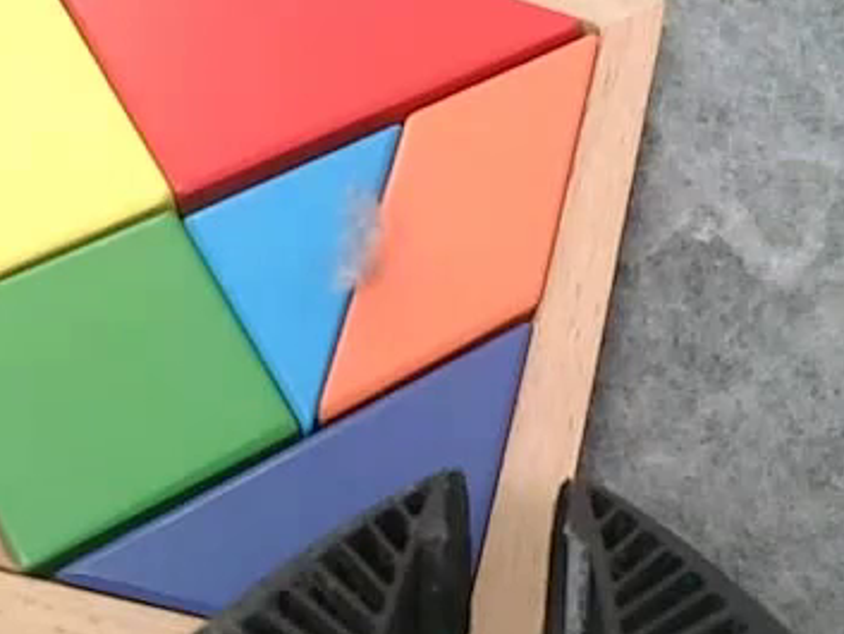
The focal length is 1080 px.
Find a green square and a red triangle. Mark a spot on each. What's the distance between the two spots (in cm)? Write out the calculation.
Green square: at (101, 383), depth ≈ 13.1 cm
Red triangle: at (254, 41), depth ≈ 15.6 cm
Offset in the image plane ≈ 4.9 cm
Depth offset = 15.6 − 13.1 = 2.5 cm
Straight-line distance = √(offset in the image plane² + depth offset²) = √(4.9² + 2.5²) = 5.5 cm
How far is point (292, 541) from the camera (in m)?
0.13
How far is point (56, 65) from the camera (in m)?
0.15
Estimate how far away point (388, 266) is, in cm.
14.9
